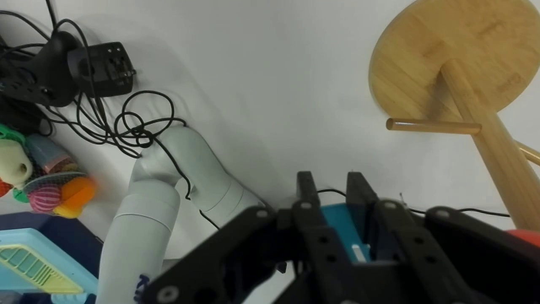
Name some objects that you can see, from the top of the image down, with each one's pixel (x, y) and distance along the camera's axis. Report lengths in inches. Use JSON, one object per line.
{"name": "wooden mug rack", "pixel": [442, 66], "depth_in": 13.2}
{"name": "black power adapter", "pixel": [112, 71], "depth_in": 15.0}
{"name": "mesh bag of toys", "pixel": [35, 170], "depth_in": 20.7}

